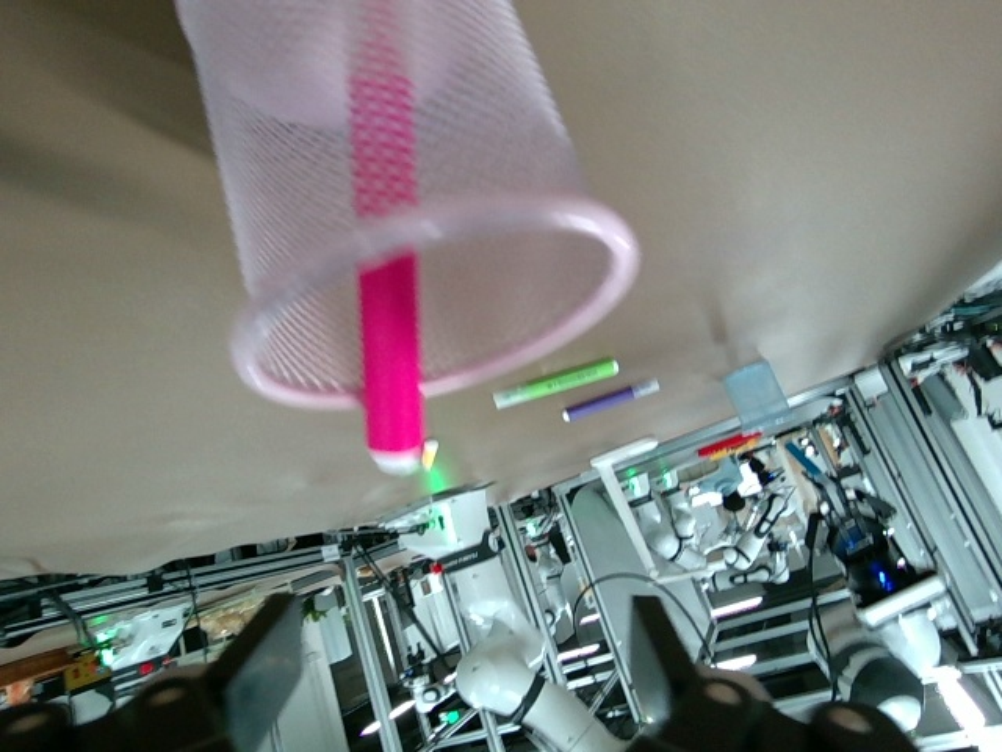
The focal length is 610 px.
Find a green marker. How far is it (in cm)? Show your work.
Position in the image: (575, 376)
Endpoints: (496, 400), (617, 365)
Apparent span = √((617 − 496)² + (400 − 365)²) = 126 px
True span ≈ 12.9 cm
Depth = focal length × true span ÷ apparent span = 610 × 12.9 ÷ 126 = 62.5 cm
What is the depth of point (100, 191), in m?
0.19
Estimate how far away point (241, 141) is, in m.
0.11
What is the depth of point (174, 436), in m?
0.42
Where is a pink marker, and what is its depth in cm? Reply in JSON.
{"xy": [384, 171], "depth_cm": 10.2}
